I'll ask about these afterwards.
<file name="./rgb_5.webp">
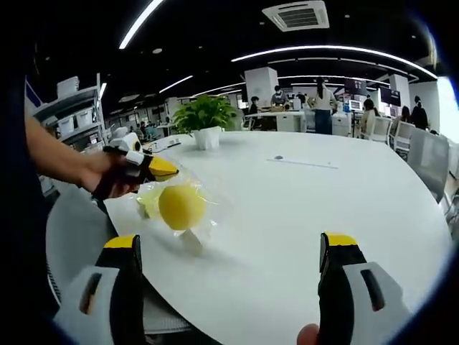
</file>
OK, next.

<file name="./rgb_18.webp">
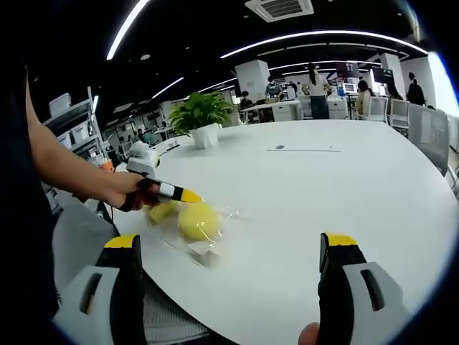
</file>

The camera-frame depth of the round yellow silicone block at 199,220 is 26.0 cm.
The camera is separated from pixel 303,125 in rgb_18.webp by 84.1 cm.
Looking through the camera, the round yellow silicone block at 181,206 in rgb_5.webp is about 21.7 cm away.
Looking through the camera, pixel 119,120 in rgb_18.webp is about 499.6 cm away.
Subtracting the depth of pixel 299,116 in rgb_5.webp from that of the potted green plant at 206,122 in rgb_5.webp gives -213.4 cm.
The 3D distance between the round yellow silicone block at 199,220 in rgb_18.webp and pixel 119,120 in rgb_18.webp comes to 708.1 cm.
